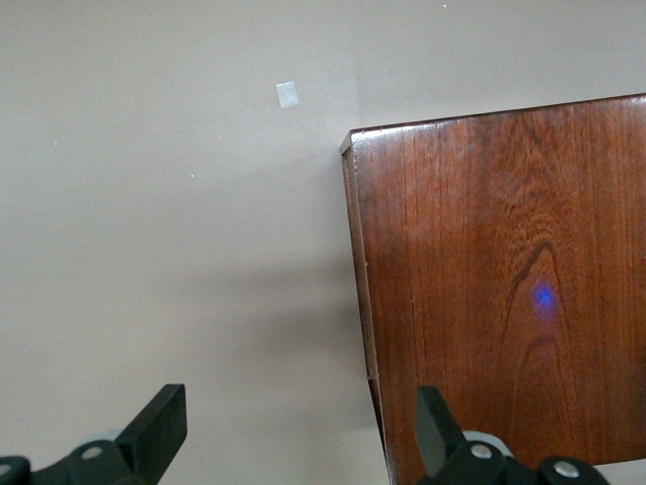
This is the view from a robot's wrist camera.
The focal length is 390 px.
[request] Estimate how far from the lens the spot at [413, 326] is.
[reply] Its depth is about 35 cm.
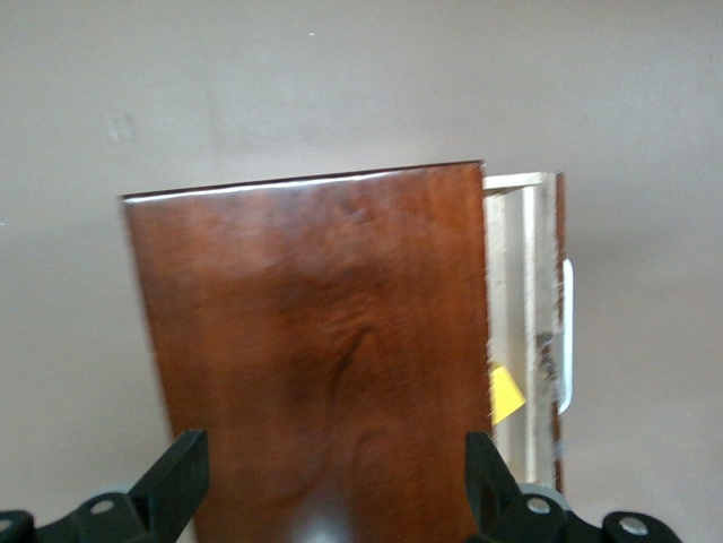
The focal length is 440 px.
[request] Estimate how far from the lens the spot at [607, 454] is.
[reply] Its depth is about 65 cm.
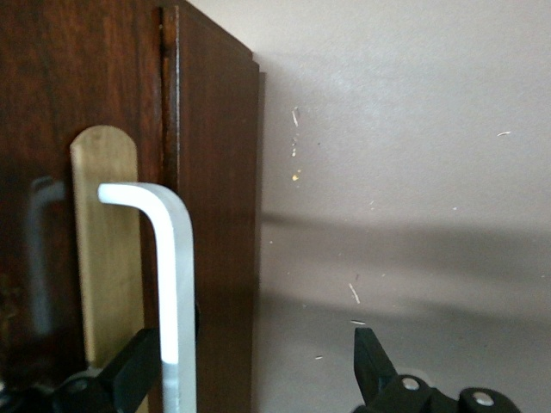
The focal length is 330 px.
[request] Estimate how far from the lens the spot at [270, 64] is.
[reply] Its depth is about 25 cm.
